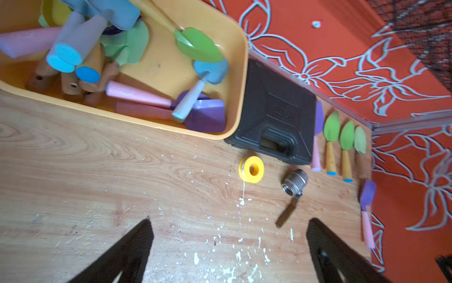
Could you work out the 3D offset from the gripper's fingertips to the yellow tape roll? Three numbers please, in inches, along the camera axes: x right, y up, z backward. 2.3, -0.5, -11.6
